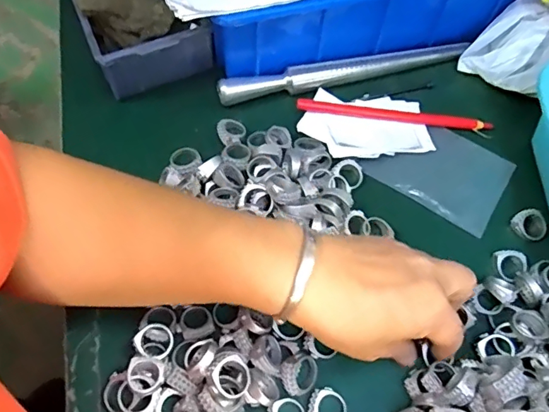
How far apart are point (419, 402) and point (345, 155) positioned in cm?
18.6

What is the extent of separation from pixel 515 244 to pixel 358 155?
0.136 m

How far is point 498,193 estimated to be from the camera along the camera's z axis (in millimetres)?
388

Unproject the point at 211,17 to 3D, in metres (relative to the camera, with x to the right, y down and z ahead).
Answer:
(-0.045, -0.134, 0.346)

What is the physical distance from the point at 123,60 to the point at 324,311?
25.1 centimetres

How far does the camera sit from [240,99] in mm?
409

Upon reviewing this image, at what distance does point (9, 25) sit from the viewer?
1667 mm

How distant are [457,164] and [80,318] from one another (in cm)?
31.0

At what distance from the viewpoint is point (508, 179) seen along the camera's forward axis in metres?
0.394

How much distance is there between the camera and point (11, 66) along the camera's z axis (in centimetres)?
140.3

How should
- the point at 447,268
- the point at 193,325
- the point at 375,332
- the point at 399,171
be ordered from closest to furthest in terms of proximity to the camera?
the point at 375,332, the point at 447,268, the point at 193,325, the point at 399,171

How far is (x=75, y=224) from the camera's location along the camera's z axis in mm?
252

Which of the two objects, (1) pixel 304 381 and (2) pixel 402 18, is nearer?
(1) pixel 304 381

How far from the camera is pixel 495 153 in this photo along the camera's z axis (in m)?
0.406

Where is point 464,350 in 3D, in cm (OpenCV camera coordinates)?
(12.9, 9.8, 32.9)

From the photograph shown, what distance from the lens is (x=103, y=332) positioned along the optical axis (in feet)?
1.061

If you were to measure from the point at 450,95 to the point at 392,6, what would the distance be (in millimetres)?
100

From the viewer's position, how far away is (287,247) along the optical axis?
256 millimetres

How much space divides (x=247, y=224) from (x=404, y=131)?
0.649 ft

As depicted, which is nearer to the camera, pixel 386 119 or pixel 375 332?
pixel 375 332

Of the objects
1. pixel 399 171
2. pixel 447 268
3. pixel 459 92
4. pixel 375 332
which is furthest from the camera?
pixel 459 92

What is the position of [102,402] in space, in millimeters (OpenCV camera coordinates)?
(-107, 122, 302)

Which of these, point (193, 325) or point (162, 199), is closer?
point (162, 199)
